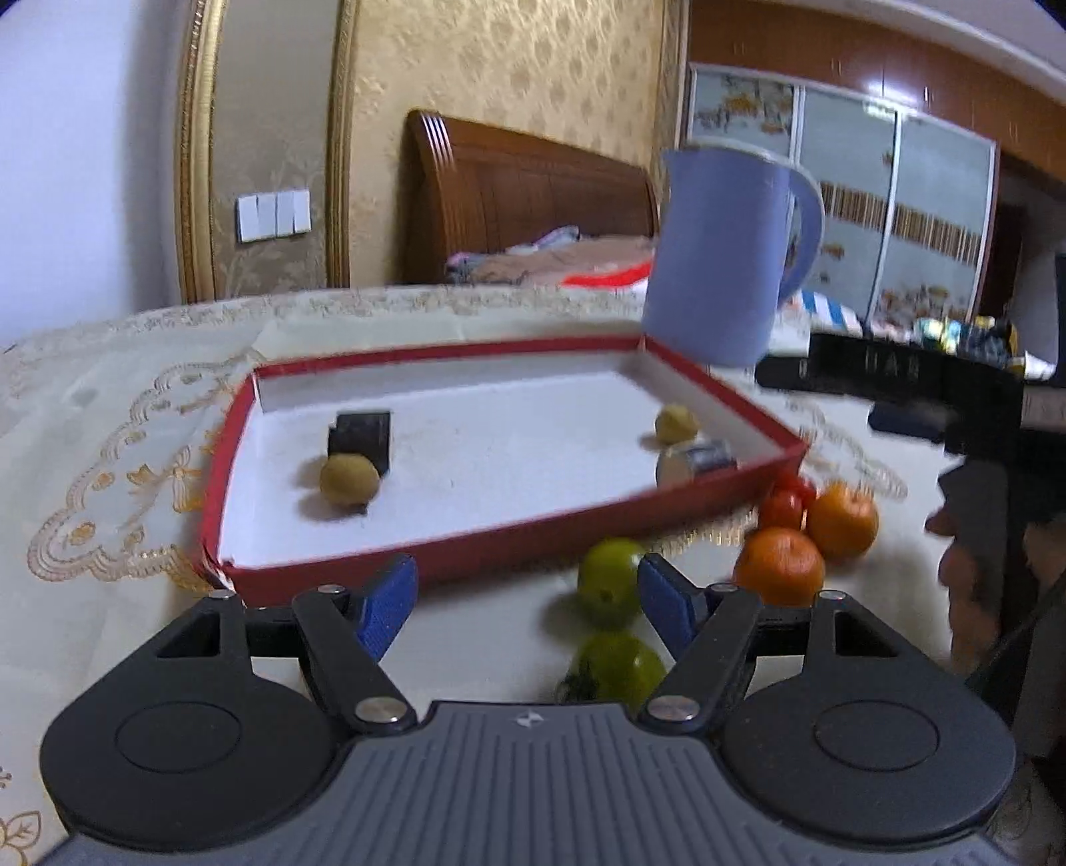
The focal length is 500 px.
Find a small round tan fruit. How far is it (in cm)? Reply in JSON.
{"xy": [348, 479], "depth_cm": 22.9}
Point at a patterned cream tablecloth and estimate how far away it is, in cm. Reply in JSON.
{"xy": [100, 426], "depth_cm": 27.9}
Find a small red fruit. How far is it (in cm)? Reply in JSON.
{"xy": [781, 505], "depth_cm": 23.9}
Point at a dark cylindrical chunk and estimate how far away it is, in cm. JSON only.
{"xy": [361, 432], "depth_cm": 25.0}
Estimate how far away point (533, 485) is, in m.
0.275
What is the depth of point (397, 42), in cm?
93.5
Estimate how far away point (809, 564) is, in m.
0.187
